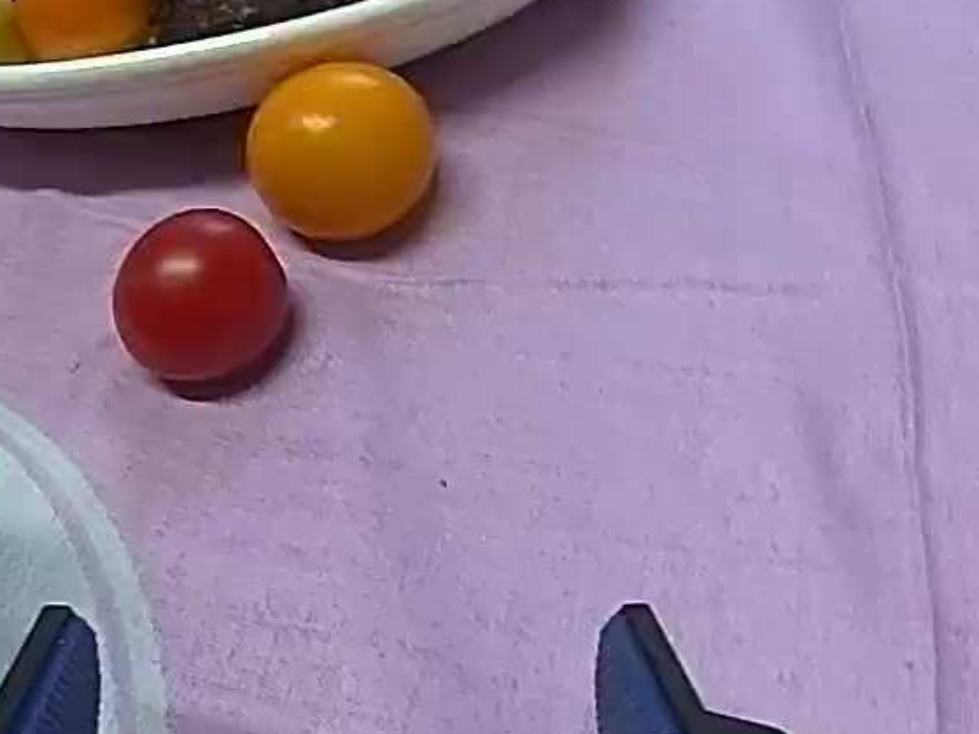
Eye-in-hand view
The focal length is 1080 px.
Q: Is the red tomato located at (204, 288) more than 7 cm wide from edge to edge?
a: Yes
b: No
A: b
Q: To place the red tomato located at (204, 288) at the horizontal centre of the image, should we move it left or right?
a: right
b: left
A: a
